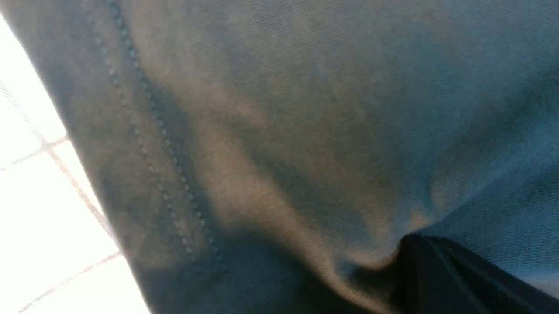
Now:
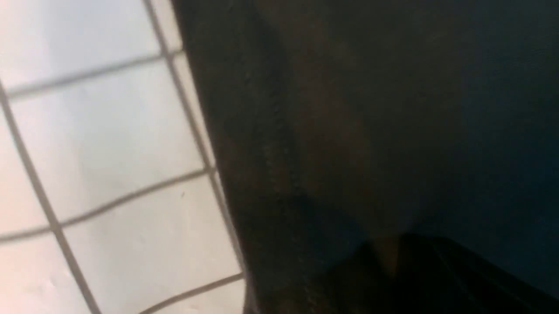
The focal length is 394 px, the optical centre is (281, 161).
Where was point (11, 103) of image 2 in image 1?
out of view
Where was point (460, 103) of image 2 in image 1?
[372, 155]
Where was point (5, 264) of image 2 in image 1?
out of view
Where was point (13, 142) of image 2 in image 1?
out of view
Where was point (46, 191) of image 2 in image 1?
out of view
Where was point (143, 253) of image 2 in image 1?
out of view
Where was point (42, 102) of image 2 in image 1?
out of view
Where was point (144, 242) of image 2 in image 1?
out of view
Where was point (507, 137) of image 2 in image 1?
[434, 183]
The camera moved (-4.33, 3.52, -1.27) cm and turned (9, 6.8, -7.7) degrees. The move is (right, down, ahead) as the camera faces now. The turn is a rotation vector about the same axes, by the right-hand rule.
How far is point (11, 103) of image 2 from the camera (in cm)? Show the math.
In image 1: out of view, so can't triangulate
Depth by eye ≈ 11.2 cm
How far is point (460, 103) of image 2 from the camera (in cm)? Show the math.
In image 1: (372, 155)
Lens distortion: small
With the camera's turn undone = (372, 155) rotated by (-9, -6.8, 7.7) degrees = (321, 226)
Disparity in x = 321 − 460 = -139 px
Pixels from centre = 321 − 281 = 40 px
Depth = (focal length × move right − pixels from centre × move ahead) ÷ disparity = (394 × (-4.33) − 40 × (-1.27)) ÷ (-139) = (-1706.02 − (-50.8)) ÷ (-139) = -1655.22 ÷ (-139) = 11.9 cm
